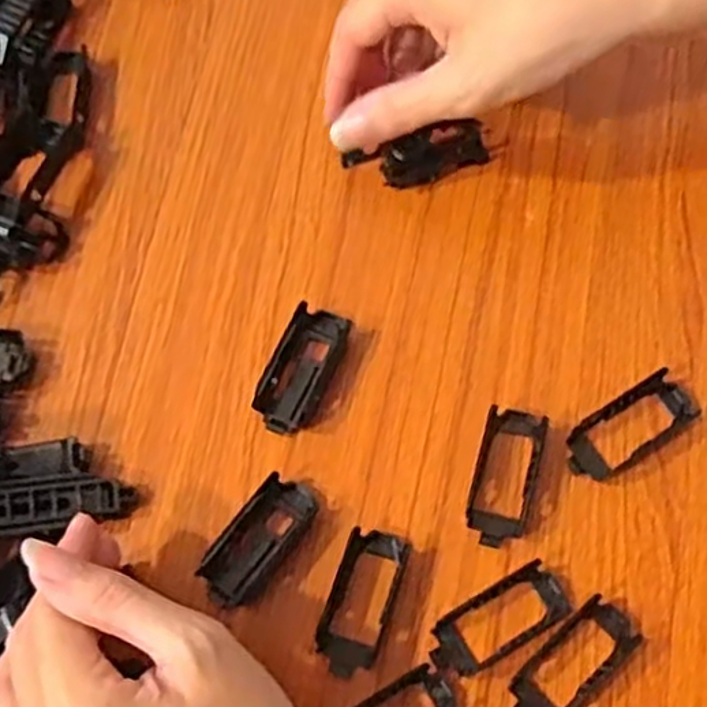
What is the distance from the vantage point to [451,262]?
14.19 inches

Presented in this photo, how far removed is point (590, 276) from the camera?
353mm

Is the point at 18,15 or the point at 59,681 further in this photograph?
the point at 18,15

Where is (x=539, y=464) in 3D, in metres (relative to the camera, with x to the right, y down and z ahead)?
(0.069, 0.041, 0.326)

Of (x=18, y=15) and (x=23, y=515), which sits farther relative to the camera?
(x=18, y=15)

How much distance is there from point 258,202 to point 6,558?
171mm

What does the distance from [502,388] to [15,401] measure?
0.189m

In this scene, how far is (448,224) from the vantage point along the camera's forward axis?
366 mm

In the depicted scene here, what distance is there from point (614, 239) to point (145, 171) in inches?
7.70

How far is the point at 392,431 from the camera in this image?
33.7 cm

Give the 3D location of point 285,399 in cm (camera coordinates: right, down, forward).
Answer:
(-2.5, 1.8, 34.0)

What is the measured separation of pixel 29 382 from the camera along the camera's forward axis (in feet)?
1.171

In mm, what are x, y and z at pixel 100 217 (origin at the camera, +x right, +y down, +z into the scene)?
(-104, -55, 382)

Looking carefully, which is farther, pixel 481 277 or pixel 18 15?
pixel 18 15

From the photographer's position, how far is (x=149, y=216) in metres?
0.381

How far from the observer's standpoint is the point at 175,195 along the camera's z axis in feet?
1.259

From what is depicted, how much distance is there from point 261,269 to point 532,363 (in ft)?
0.376

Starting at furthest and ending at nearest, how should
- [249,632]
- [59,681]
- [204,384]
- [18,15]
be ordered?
[18,15]
[204,384]
[249,632]
[59,681]

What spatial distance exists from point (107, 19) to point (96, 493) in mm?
218

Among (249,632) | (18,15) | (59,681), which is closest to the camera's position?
(59,681)

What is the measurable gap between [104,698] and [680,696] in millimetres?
188

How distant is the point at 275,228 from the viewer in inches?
14.71

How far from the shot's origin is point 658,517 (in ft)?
1.034
